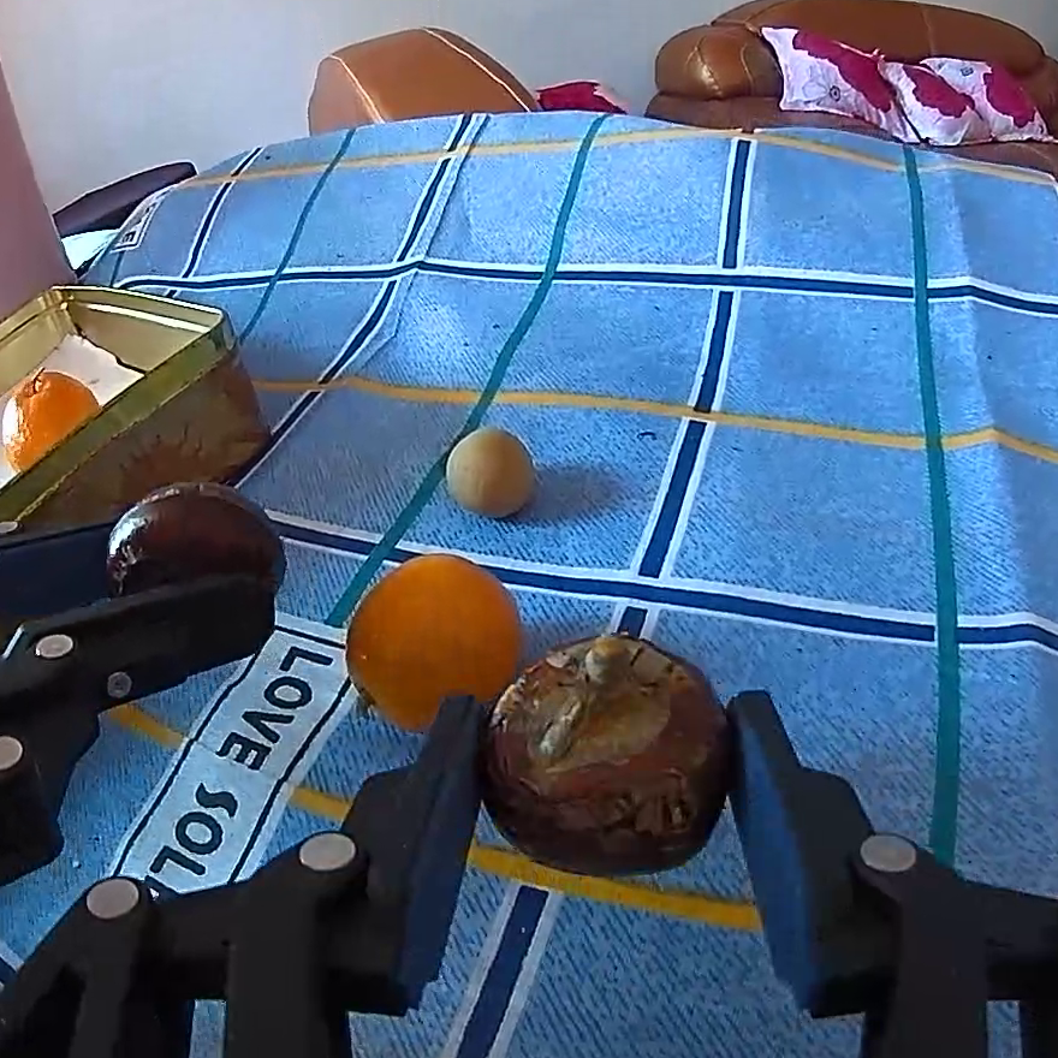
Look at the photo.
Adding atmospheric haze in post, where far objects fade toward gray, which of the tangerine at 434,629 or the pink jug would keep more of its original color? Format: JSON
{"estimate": "the tangerine"}
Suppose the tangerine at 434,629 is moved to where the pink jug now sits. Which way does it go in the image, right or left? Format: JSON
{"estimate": "left"}
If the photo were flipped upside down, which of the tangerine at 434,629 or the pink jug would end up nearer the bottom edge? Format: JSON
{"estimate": "the pink jug"}
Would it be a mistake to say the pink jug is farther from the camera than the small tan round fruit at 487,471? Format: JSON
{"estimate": "no"}
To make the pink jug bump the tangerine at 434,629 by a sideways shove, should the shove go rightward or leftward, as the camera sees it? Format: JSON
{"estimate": "rightward"}
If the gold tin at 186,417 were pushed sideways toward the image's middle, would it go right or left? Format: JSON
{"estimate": "right"}
